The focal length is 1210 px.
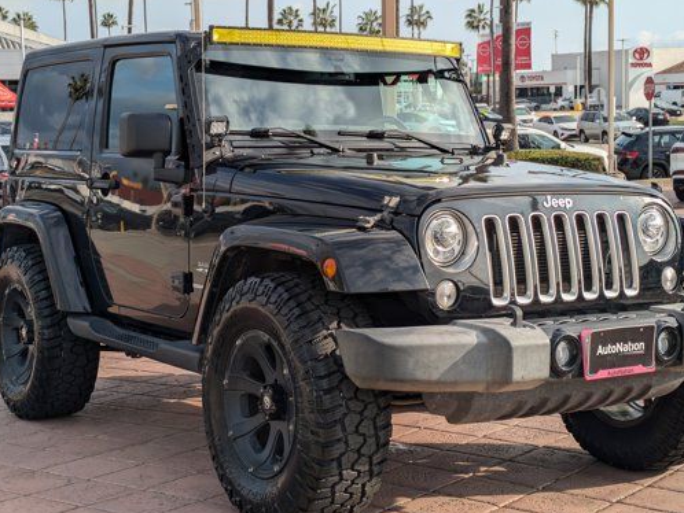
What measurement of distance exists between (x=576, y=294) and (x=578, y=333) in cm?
33

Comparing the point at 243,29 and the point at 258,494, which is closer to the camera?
the point at 258,494

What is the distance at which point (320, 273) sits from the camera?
4.66 metres

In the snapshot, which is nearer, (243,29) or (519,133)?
(243,29)

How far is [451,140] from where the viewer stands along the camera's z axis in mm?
6252

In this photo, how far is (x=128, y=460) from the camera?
6.10 meters

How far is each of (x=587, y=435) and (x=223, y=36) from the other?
2.61m

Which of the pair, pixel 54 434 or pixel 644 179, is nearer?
pixel 54 434

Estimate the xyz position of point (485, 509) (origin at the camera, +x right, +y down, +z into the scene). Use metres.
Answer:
(0.61, 1.08, 5.15)

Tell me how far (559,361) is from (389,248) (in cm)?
76

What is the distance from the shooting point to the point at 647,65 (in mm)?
27361

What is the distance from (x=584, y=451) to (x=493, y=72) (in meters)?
28.5

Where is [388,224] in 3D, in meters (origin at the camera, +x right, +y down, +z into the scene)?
(0.18, -0.13, 4.68)

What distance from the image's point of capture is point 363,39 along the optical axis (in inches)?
246

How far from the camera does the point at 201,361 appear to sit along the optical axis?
546 centimetres

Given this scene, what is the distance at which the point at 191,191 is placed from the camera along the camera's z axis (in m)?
5.69

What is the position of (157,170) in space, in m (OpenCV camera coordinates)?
(-0.89, -0.41, 5.81)

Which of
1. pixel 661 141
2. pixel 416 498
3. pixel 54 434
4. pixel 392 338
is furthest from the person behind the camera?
pixel 661 141

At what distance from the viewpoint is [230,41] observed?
19.0 ft

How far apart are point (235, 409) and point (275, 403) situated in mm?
351

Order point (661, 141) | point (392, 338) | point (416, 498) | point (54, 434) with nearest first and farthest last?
1. point (392, 338)
2. point (416, 498)
3. point (54, 434)
4. point (661, 141)

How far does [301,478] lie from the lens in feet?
15.1

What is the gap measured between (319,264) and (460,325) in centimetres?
57
